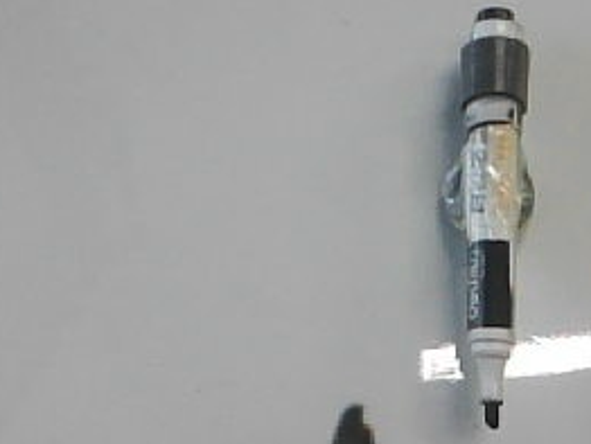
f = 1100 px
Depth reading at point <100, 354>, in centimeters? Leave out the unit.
36.8
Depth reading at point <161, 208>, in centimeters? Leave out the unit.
37.7
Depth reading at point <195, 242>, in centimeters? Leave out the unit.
37.5
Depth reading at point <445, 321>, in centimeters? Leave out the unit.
36.5
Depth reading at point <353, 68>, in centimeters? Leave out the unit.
38.4
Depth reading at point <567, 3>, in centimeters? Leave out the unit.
38.5
